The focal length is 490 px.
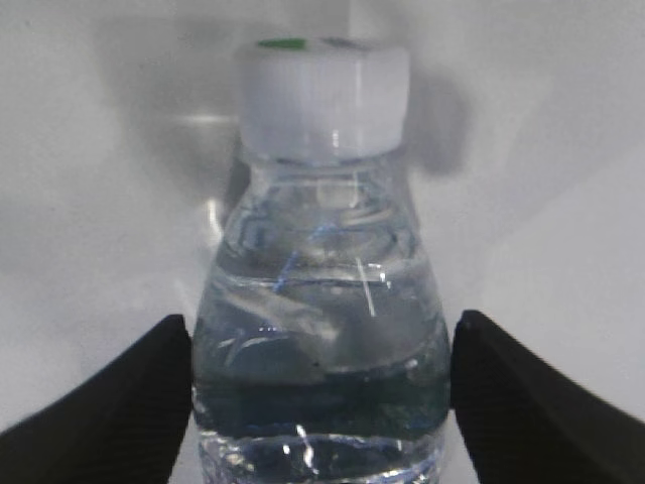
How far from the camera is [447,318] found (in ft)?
0.497

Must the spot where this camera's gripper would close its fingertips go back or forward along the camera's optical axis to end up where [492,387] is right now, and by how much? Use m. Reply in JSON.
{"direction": "back", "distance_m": 0.027}

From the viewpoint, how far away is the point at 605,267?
148mm

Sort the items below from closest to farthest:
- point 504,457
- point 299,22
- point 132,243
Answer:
1. point 504,457
2. point 299,22
3. point 132,243

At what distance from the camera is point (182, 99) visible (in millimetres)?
118

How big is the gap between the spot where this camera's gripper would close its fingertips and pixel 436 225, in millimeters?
44

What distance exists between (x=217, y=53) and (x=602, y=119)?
98 mm

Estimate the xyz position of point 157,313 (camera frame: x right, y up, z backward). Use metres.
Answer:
(-0.048, -0.026, -0.143)

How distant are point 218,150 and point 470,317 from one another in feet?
0.237

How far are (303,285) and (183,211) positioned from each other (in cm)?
4.1

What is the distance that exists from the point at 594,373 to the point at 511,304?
44 millimetres

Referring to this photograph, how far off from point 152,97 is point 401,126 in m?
0.061

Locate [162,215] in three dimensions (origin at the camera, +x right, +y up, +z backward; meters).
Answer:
(-0.042, 0.002, -0.130)

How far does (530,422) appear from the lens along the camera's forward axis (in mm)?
79

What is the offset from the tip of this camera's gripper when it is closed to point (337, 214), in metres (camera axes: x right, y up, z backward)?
(0.004, 0.028, 0.000)

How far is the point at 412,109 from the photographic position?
123 millimetres

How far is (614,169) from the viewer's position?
134 millimetres

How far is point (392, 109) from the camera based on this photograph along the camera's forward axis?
122 mm

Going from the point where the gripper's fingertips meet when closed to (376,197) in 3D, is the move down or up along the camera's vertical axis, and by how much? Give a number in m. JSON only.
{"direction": "up", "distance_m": 0.032}

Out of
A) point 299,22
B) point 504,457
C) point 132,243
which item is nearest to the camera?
point 504,457

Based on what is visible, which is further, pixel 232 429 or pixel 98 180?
pixel 98 180

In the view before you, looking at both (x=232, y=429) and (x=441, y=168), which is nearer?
(x=232, y=429)

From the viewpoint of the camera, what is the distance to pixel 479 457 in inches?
4.05

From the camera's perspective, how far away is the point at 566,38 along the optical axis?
0.119 meters

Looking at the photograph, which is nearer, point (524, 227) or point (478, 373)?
point (478, 373)

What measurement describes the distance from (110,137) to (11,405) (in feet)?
0.311

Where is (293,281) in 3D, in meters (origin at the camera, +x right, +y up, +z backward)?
(-0.007, -0.014, -0.114)
